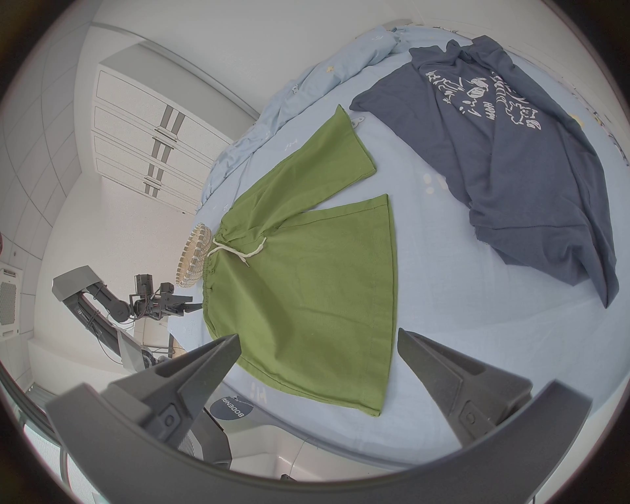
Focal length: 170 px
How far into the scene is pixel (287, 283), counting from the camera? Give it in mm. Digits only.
274
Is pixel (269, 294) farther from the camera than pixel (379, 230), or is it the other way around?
pixel (269, 294)
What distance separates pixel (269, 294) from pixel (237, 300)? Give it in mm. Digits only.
104
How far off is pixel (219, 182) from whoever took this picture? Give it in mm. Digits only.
929
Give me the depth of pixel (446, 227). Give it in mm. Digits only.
156
